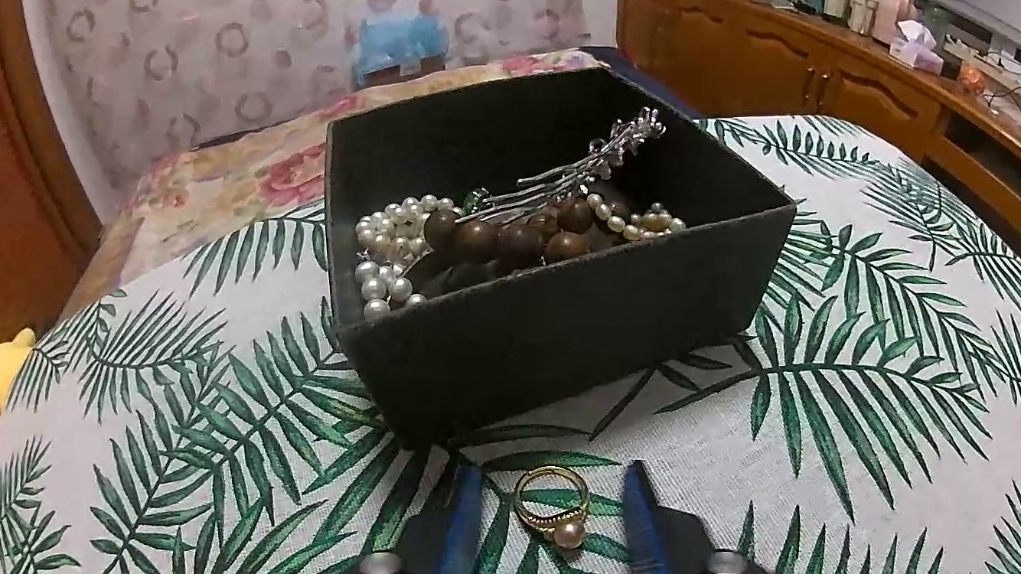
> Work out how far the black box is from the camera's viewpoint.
roughly 11.1 cm
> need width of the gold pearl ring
roughly 2.1 cm
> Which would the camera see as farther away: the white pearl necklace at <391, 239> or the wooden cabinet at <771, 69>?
the wooden cabinet
